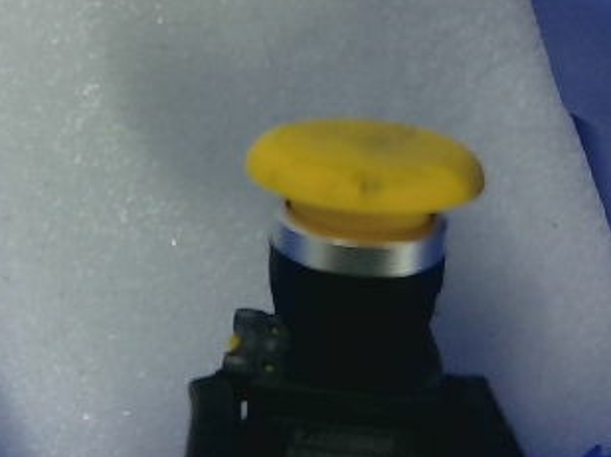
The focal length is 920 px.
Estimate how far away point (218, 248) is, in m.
0.218
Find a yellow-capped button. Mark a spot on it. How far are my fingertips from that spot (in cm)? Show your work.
Where the fingertips would meet: pixel (339, 435), depth: about 16.0 cm
Yellow-capped button: pixel (374, 181), depth: about 15.2 cm
Ahead = object depth - fingertip depth = 15.2 - 16.0 = -0.8 cm
Right of the fingertips: about 0.5 cm
Down from the fingertips: about -4.5 cm
Distance = sqrt(ahead^2 + right^2 + down^2) = sqrt((-0.8)^2 + 0.5^2 + (-4.5)^2) = 4.6 cm
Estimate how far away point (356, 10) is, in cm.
20.8
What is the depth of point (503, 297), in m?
0.221
